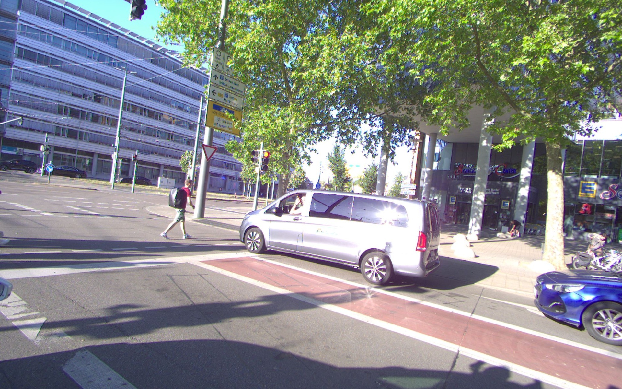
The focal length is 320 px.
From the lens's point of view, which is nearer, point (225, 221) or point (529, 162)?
point (225, 221)

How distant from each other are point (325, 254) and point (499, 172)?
35.4 meters

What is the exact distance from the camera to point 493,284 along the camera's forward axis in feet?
27.0

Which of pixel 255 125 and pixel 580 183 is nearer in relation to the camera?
pixel 255 125

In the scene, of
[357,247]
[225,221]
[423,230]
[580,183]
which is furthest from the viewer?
[580,183]

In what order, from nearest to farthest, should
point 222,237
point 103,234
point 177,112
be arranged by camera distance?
point 103,234 < point 222,237 < point 177,112

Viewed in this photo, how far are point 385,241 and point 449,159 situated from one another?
3724 cm

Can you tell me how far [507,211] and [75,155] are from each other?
62.9m

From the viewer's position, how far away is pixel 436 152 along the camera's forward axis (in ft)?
134

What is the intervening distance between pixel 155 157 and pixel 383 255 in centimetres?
6552

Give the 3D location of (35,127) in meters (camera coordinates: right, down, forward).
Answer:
(-41.72, -11.04, 48.21)

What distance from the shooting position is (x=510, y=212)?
30.5 m

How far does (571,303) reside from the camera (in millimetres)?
5203

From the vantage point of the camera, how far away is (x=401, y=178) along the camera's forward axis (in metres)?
54.2

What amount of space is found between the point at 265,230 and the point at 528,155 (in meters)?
28.0

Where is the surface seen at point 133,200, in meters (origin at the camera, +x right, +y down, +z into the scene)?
(-11.92, -0.17, 21.34)

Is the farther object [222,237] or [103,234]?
[222,237]

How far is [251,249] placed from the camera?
8.52 m

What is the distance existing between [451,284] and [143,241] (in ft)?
25.5

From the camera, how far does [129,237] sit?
336 inches

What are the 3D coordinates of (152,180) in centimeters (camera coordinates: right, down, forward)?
(-3197, -447, 6389)

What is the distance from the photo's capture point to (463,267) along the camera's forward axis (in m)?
9.76

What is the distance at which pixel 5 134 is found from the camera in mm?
45874
